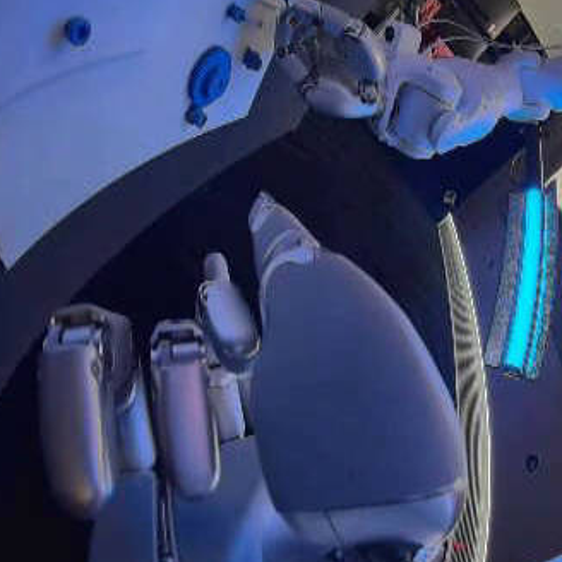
In this image, the depth of pixel (107,191) is roughly 20.4 cm.
Subtracting the depth of pixel (81,208) from that of pixel (86,261) gives 5.2 cm.
Comparing how far pixel (201,119) and pixel (218,52) are from the camera, the farther is pixel (201,119).
In this image, the depth of pixel (108,201) is roughly 21.6 cm.
